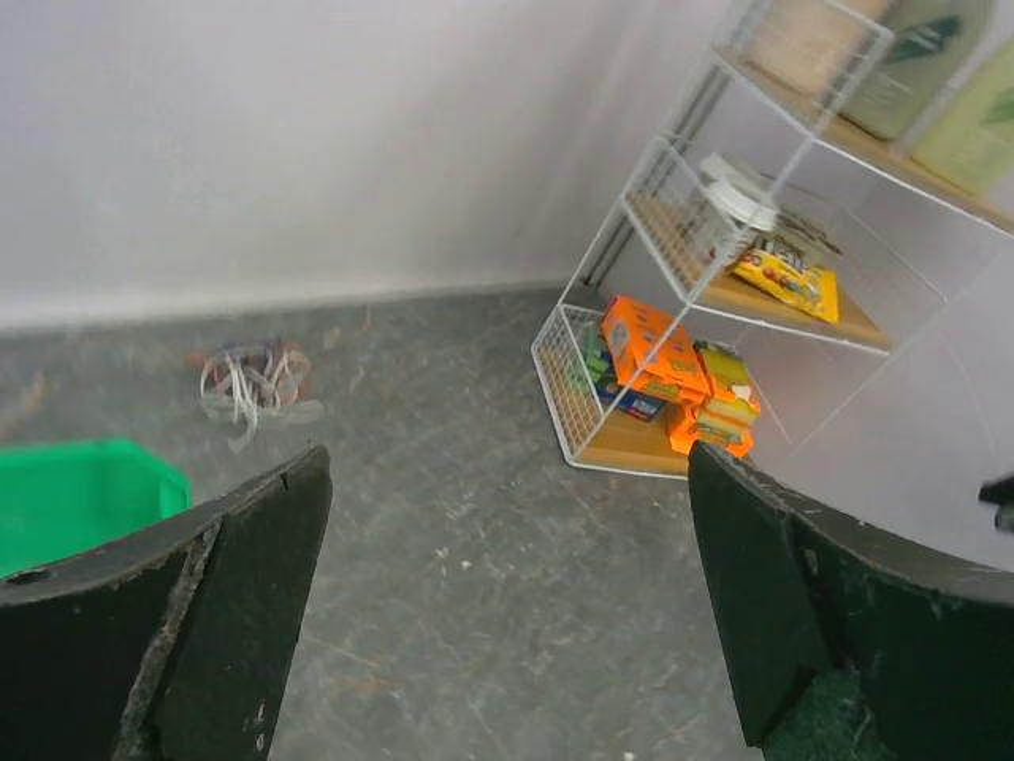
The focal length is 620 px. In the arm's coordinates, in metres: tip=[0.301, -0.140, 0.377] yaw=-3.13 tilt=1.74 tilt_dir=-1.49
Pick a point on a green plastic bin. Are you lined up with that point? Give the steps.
Green plastic bin: pixel (72, 498)
Where the gripper would land if lowered vertically: below the picture
Gap right in the picture: about -0.198 m
Gap up in the picture: about 0.175 m
Picture right, in the arm's axes = (cos(yaw), sin(yaw)) = (cos(-3.13), sin(-3.13)) = (-1.000, -0.012)
Picture up, in the arm's axes = (-sin(yaw), cos(yaw)) = (0.012, -1.000)
Move = gap right * picture right + gap up * picture up = -0.198 * (-1.000, -0.012) + 0.175 * (0.012, -1.000) = (0.200, -0.173) m
New position = tip + move = (0.301, -0.140) + (0.200, -0.173) = (0.501, -0.313) m
Length of the move = sqrt(0.200^2 + (-0.173)^2) = 0.264 m
Lined up (within 0.02 m)? 0.264 >= 0.02, so no
